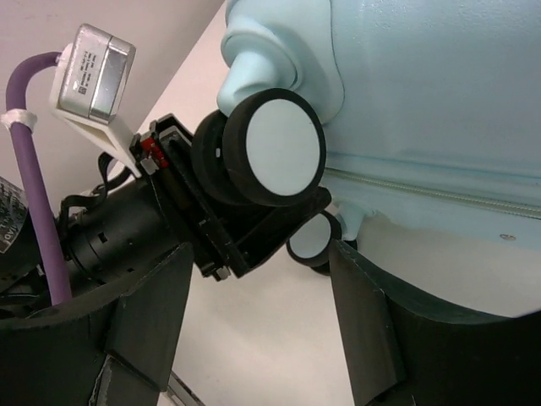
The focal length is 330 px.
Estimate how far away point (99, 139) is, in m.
0.185
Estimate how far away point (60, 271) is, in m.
0.172
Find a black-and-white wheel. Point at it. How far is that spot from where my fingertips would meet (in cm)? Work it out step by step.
Where the fingertips would meet: pixel (259, 247), depth: about 14.9 cm
Black-and-white wheel: pixel (308, 243), depth: about 30.7 cm
Ahead = object depth - fingertip depth = 30.7 - 14.9 = 15.8 cm
Right of the fingertips: about 4.0 cm
Down from the fingertips: about 1.7 cm
Distance = sqrt(ahead^2 + right^2 + down^2) = sqrt(15.8^2 + 4.0^2 + 1.7^2) = 16.4 cm
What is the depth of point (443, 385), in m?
0.055
